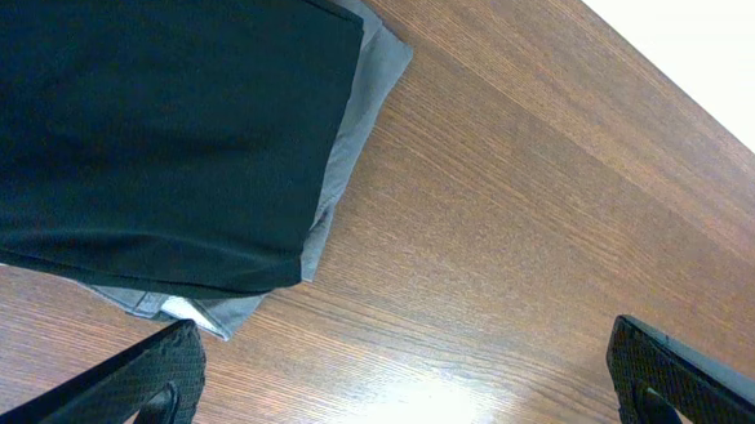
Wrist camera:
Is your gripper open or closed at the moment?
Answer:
Your question has a clear answer: my gripper is open.
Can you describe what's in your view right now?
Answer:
A dark piece of fabric lies on top of a grey one on a brown wooden surface, with black gripper parts at the lower corners and a white area at the upper right.
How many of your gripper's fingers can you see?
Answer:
Two fingers
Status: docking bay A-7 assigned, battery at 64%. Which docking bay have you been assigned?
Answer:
Bay A-7
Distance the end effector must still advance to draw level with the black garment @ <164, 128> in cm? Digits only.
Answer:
14.1
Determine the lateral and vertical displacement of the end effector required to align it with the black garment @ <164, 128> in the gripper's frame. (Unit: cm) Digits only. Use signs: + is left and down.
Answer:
+12.9, -0.6
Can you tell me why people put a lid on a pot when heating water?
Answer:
A lid keeps the heat in, so the water boils faster.
